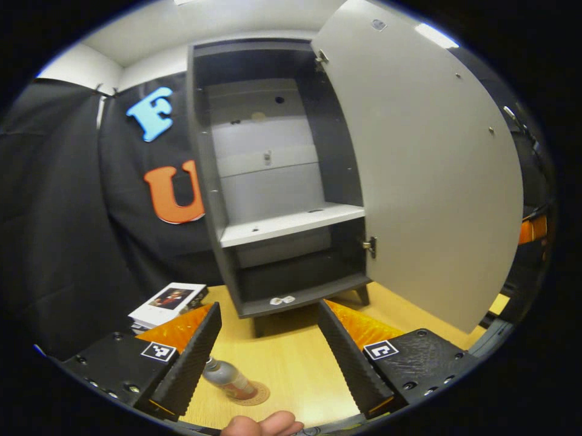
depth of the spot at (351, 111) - 38.0 cm
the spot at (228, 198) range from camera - 60.4 cm
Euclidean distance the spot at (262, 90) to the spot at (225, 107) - 16.4 cm
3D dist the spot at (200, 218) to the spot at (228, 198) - 24.3 cm
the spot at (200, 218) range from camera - 75.4 cm
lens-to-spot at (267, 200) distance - 63.7 cm
